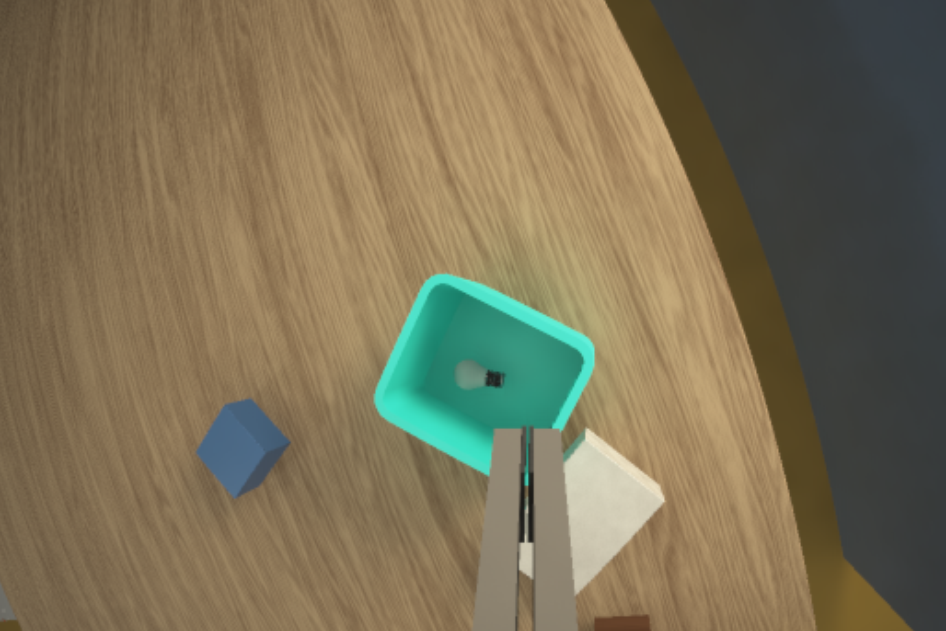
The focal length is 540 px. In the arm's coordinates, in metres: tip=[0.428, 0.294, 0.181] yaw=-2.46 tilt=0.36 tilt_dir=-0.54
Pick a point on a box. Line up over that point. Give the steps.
Box: pixel (599, 506)
Spot straight below the gripper: (571, 371)
Gap right in the image ≈ 0.023 m
Gap up in the image ≈ -0.089 m
Image right, in the arm's axes = (cos(yaw), sin(yaw)) = (cos(-2.46), sin(-2.46)) = (-0.777, -0.630)
Image up, in the arm's axes = (-sin(yaw), cos(yaw)) = (0.630, -0.777)
Move = gap right * image right + gap up * image up = 0.023 * (-0.777, -0.630) + (-0.089) * (0.630, -0.777) = (-0.074, 0.055) m
New position = tip + move = (0.428, 0.294) + (-0.074, 0.055) = (0.354, 0.349) m
Length of the move = sqrt((-0.074)^2 + 0.055^2) = 0.092 m
Lined up before the move (within 0.02 m)? 0.092 >= 0.02, so no
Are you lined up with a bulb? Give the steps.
Bulb: pixel (477, 376)
Spot straight below the gripper: (571, 371)
Gap right in the image ≈ -0.065 m
Gap up in the image ≈ -0.004 m
Image right, in the arm's axes = (cos(yaw), sin(yaw)) = (cos(-2.46), sin(-2.46)) = (-0.777, -0.630)
Image up, in the arm's axes = (-sin(yaw), cos(yaw)) = (0.630, -0.777)
Move = gap right * image right + gap up * image up = -0.065 * (-0.777, -0.630) + (-0.004) * (0.630, -0.777) = (0.048, 0.044) m
New position = tip + move = (0.428, 0.294) + (0.048, 0.044) = (0.476, 0.338) m
Length of the move = sqrt(0.048^2 + 0.044^2) = 0.065 m
Lined up (within 0.02 m)? 0.065 >= 0.02, so no
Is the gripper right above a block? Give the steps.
Block: pixel (242, 447)
Spot straight below the gripper: (571, 371)
Gap right in the image ≈ -0.261 m
Gap up in the image ≈ -0.068 m
Image right, in the arm's axes = (cos(yaw), sin(yaw)) = (cos(-2.46), sin(-2.46)) = (-0.777, -0.630)
Image up, in the arm's axes = (-sin(yaw), cos(yaw)) = (0.630, -0.777)
Move = gap right * image right + gap up * image up = -0.261 * (-0.777, -0.630) + (-0.068) * (0.630, -0.777) = (0.160, 0.217) m
New position = tip + move = (0.428, 0.294) + (0.160, 0.217) = (0.588, 0.511) m
Length of the move = sqrt(0.160^2 + 0.217^2) = 0.270 m
Lined up (within 0.02 m)? 0.270 >= 0.02, so no
